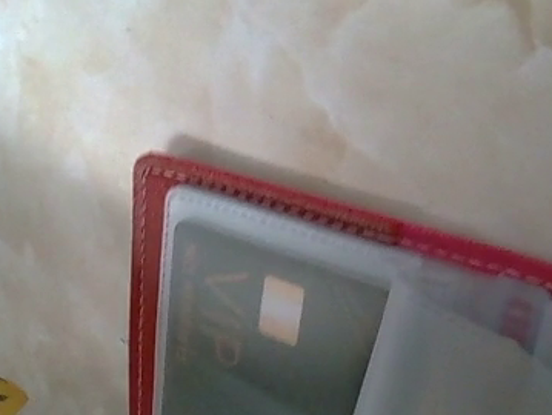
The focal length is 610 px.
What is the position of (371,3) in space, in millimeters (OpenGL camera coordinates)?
(15, 32, -98)

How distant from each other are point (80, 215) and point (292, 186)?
2.56 inches

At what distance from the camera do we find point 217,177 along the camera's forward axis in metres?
0.120

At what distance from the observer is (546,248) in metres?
0.085

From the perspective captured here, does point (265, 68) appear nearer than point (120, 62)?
Yes

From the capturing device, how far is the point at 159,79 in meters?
0.130

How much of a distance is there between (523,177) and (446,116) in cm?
1.5

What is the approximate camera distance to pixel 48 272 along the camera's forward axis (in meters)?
0.165

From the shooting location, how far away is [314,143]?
10.8cm

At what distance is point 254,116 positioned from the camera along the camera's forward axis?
0.116m

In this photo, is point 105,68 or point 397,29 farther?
point 105,68

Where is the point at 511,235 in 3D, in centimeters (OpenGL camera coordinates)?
(3.5, -0.4, -8.8)

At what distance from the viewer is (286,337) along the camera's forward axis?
112mm

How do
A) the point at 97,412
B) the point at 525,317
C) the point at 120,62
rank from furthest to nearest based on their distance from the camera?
the point at 97,412 → the point at 120,62 → the point at 525,317

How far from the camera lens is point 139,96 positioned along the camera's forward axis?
0.134 m

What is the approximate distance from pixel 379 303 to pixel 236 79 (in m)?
0.050

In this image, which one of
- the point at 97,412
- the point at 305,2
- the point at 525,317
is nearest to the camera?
the point at 525,317

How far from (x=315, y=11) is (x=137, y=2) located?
44mm

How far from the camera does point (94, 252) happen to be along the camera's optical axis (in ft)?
0.497

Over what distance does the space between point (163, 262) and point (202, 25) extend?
48 mm

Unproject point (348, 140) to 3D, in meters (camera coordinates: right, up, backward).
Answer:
(0.012, 0.011, -0.104)

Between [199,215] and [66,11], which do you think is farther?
[66,11]
